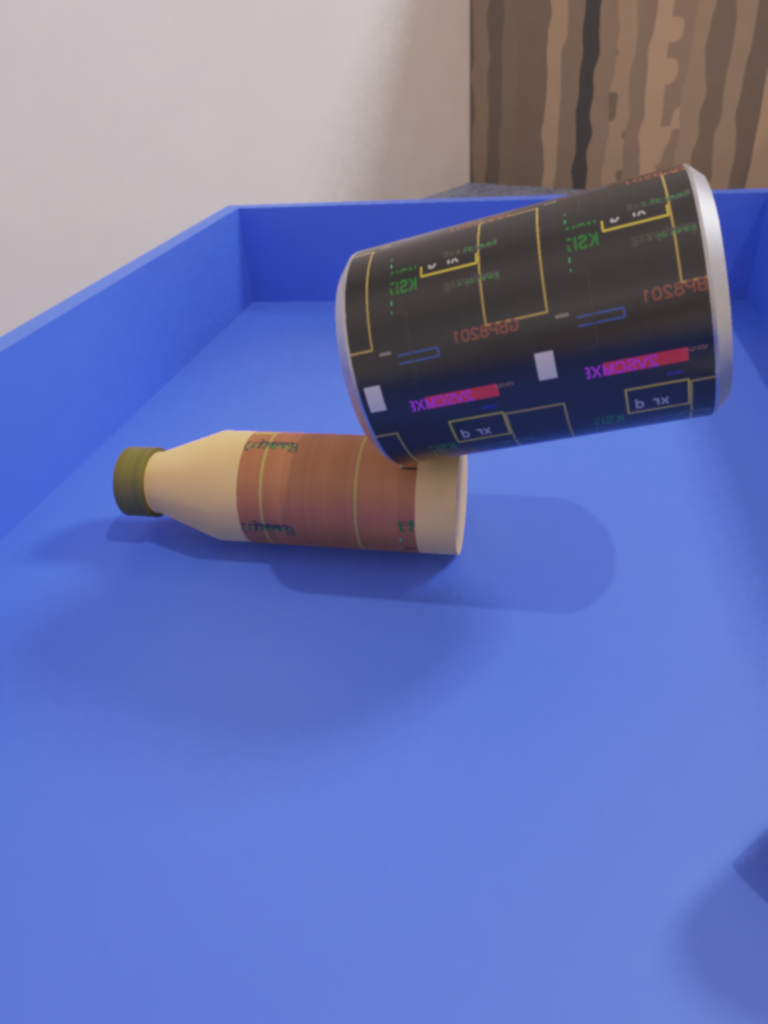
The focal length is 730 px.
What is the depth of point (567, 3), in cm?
82.2
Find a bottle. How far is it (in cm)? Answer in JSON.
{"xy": [298, 491], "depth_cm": 27.7}
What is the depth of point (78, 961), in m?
0.172
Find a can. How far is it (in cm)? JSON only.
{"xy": [541, 322], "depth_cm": 20.2}
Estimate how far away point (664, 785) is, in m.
0.201
